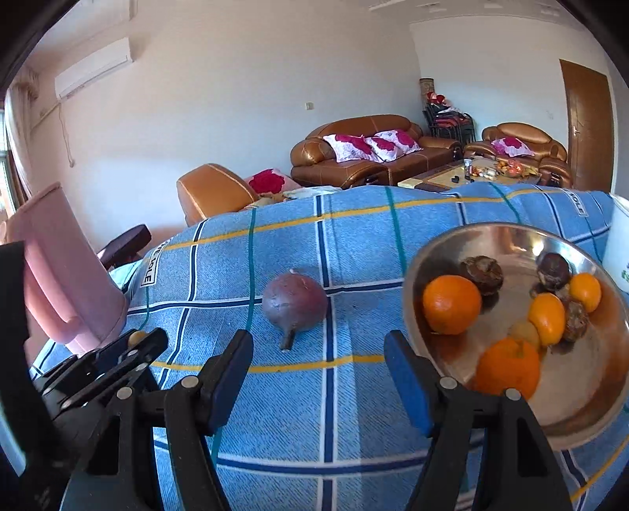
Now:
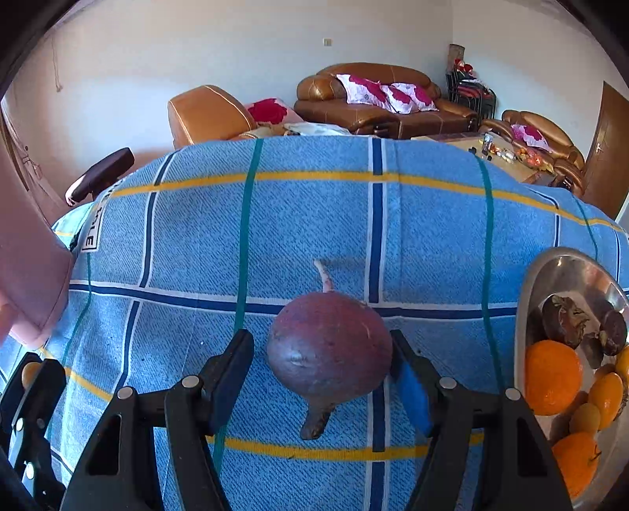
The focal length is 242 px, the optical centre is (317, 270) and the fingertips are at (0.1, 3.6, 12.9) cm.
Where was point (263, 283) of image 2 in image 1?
[264, 287]
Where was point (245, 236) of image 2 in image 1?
[252, 262]
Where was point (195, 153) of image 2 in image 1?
[217, 220]
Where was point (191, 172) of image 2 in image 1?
[216, 231]
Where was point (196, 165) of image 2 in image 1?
[219, 227]
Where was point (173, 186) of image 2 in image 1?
[206, 241]
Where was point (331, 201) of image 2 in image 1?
[295, 236]
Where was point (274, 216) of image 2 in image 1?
[266, 249]
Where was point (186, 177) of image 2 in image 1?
[214, 235]
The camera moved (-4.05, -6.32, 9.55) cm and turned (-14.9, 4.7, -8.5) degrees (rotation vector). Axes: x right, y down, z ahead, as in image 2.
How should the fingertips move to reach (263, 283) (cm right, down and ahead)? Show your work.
Same point in image 1: (264, 287)
Lens distortion: small
Without the rotation = (264, 287) rotated by (14.9, -4.7, 8.5) degrees = (244, 213)
Disparity in y = 213 − 283 = -70 px
Pixels from centre = 213 − 270 = -57 px
Depth = (focal length × move down − pixels from centre × move ahead) ÷ disparity = (242 × (-6.32) − (-57) × 9.55) ÷ (-70) = (-1529.44 − (-544.35)) ÷ (-70) = -985.09 ÷ (-70) = 14.1 cm
Right of the camera = (x − centre x) × depth ÷ focal length = (263 − 317) × 14.1 ÷ 242 = -3.1 cm
Down from the camera = (y − centre y) × depth ÷ focal length = (283 − 270) × 14.1 ÷ 242 = 0.8 cm
Offset = (right, down, depth) − fingertips = (-3.1, 0.8, 14.1) − (0.1, 3.6, 12.9) = (-3.2, -2.8, 1.2) cm
Between the fingers? no
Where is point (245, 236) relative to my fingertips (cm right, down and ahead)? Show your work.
Same point in image 1: (252, 262)
Lens distortion: small
Without the rotation = (252, 262) rotated by (14.9, -4.7, 8.5) degrees = (233, 184)
Disparity in y = 184 − 236 = -52 px
Pixels from centre = 184 − 270 = -86 px
Depth = (focal length × move down − pixels from centre × move ahead) ÷ disparity = (242 × (-6.32) − (-86) × 9.55) ÷ (-52) = (-1529.44 − (-821.3)) ÷ (-52) = -708.14 ÷ (-52) = 13.6 cm
Right of the camera ≈ -4.2 cm
Down from the camera ≈ -2.0 cm
Offset = (right, down, depth) − fingertips = (-4.2, -2.0, 13.6) − (0.1, 3.6, 12.9) = (-4.3, -5.6, 0.7) cm
Between the fingers? no
